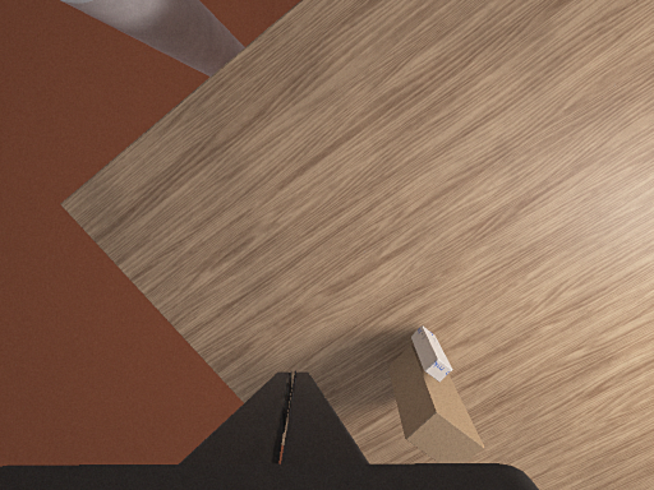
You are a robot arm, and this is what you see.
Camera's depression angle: 74 deg
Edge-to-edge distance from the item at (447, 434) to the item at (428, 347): 0.007 metres
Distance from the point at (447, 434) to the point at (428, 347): 0.082 metres
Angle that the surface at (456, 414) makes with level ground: 90 deg
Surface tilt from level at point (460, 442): 0 deg
